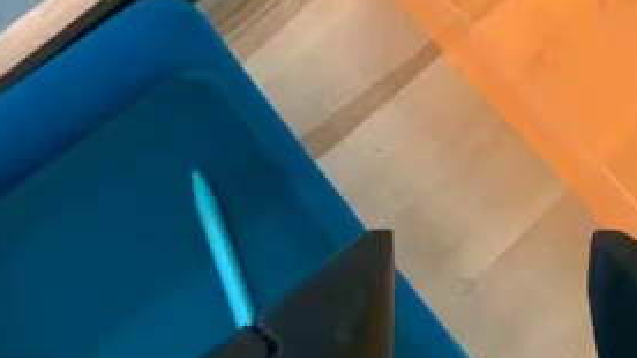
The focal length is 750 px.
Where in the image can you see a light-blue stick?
(225, 245)

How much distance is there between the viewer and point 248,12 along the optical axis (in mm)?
363

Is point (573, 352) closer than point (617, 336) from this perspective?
No

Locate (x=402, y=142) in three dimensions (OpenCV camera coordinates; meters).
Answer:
(0.040, -0.017, 0.350)

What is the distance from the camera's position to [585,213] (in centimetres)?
34.0

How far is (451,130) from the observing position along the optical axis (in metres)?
0.349

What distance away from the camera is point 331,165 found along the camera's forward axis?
13.79 inches

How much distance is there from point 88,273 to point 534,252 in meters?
0.199

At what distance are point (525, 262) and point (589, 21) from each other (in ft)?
0.403

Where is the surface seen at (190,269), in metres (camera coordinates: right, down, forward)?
(-0.055, 0.039, 0.346)

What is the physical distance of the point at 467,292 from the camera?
0.338 metres

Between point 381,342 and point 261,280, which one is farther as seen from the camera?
point 261,280

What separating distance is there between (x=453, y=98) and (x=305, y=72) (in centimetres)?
7.1

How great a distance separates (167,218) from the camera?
0.350m

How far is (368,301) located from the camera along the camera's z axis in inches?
3.22

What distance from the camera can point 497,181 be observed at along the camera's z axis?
34.4 centimetres

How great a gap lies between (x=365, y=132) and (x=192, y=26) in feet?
0.302
